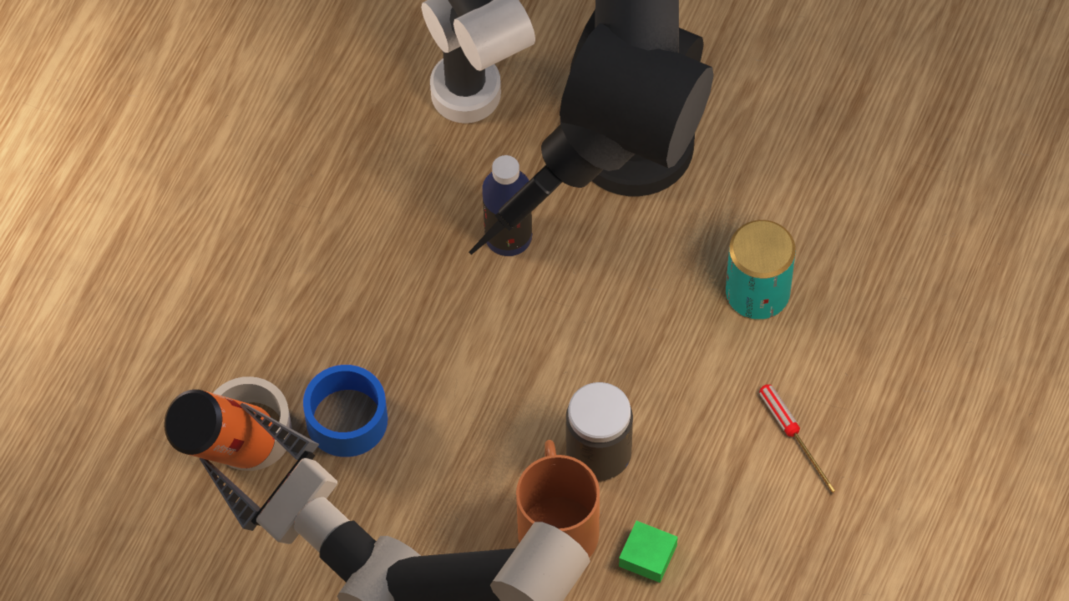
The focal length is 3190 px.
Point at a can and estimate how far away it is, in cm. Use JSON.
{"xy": [216, 429], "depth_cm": 317.0}
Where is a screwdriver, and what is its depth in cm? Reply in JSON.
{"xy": [787, 421], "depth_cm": 355.6}
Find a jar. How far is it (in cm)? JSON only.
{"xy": [600, 429], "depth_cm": 345.0}
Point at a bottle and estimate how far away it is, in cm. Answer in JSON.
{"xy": [495, 197], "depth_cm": 357.3}
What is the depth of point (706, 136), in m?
3.749
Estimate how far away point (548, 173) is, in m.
3.164
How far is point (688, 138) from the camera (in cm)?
315.0
